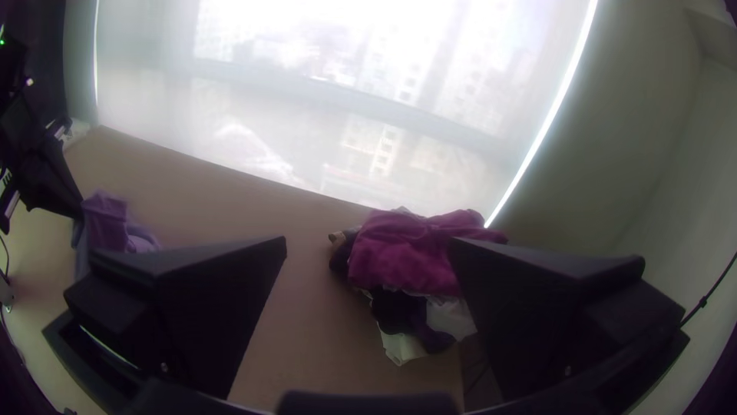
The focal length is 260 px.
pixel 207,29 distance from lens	61 cm
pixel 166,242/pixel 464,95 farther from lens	pixel 464,95
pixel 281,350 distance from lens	32 cm
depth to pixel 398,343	36 cm
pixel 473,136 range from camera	75 cm
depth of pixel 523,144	75 cm
